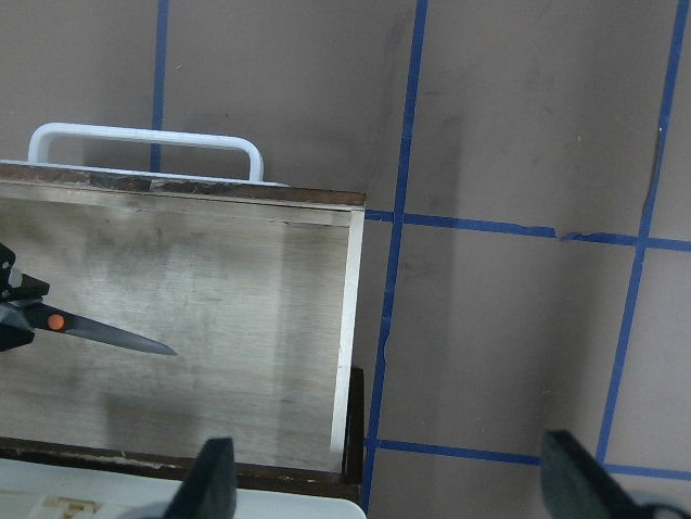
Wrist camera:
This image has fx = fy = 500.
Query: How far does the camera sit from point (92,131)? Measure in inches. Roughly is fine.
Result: Around 14 inches.
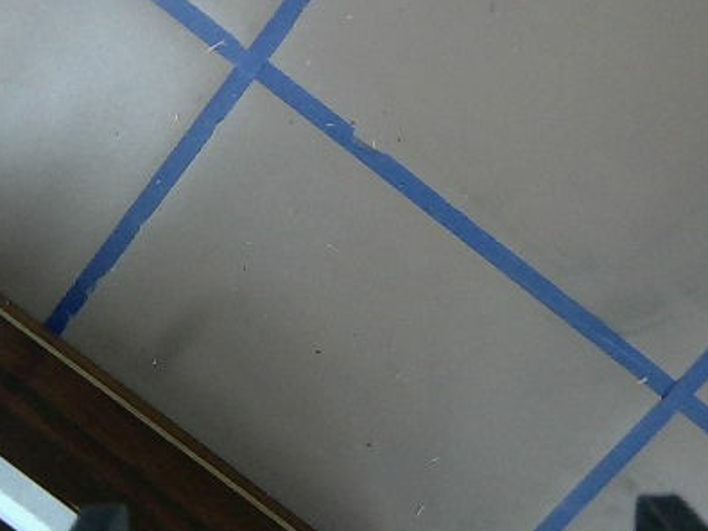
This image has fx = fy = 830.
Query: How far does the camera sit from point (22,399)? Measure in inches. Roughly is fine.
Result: Around 13 inches.
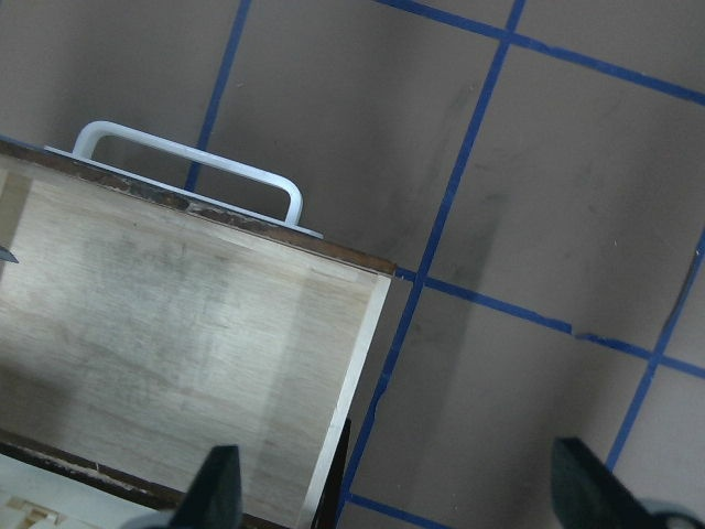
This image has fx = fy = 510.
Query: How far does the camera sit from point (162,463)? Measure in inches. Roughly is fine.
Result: Around 16 inches.
